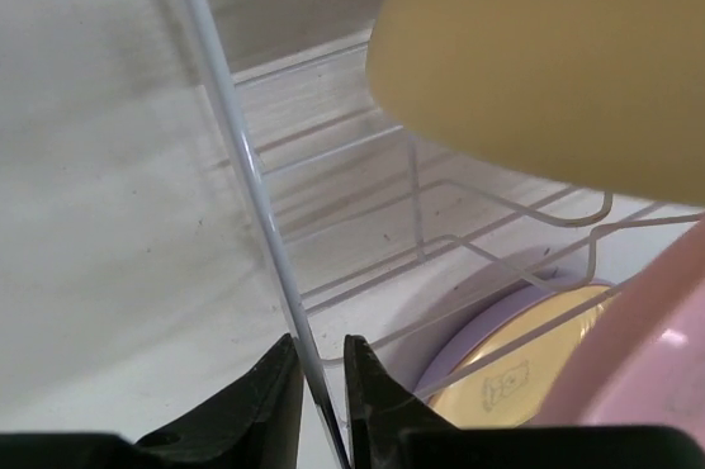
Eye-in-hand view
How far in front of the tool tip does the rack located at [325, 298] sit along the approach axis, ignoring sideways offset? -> 7.2 cm
